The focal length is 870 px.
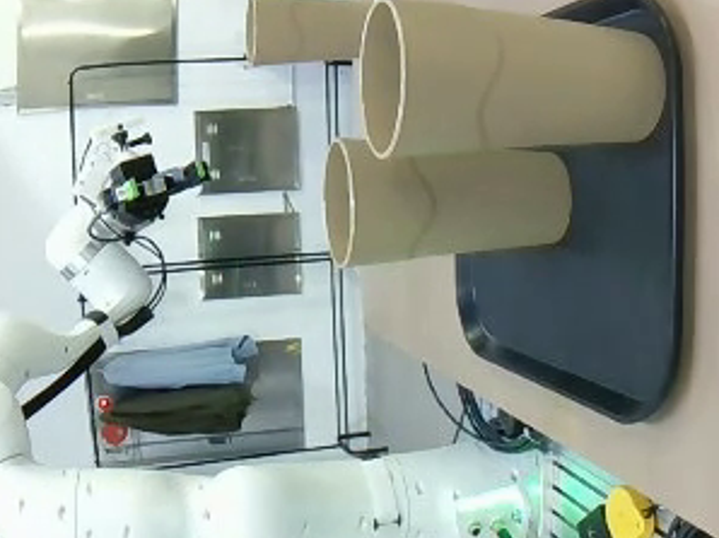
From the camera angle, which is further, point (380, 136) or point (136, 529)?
point (136, 529)

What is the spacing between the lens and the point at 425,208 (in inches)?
21.61

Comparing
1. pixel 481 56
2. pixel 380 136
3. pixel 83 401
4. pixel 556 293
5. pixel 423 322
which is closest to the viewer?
pixel 481 56

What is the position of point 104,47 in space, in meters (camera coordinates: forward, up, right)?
(4.238, 1.143, -1.280)

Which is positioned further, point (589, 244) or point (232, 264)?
point (232, 264)

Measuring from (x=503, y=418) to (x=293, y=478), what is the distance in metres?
0.257

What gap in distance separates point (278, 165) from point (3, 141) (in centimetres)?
140.9

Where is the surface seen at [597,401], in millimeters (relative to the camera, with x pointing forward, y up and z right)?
(539, -83, 151)

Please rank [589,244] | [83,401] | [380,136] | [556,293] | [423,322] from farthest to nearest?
[83,401]
[423,322]
[556,293]
[589,244]
[380,136]

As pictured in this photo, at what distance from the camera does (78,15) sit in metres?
4.220

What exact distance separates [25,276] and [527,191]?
13.280ft

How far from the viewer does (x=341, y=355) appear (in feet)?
14.399

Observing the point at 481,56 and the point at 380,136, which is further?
the point at 380,136

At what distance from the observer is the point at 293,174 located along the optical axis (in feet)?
14.230

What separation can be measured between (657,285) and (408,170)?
16.7 cm

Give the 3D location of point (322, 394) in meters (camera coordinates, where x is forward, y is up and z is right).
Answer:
(4.380, -0.627, -0.190)

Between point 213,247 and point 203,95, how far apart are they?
2.514 feet

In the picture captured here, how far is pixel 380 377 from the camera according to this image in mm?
4300

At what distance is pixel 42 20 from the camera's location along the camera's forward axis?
4.193m

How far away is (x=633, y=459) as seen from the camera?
52.2cm

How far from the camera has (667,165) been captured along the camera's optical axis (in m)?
0.470

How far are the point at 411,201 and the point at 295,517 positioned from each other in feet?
1.708

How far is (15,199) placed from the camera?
419.6cm
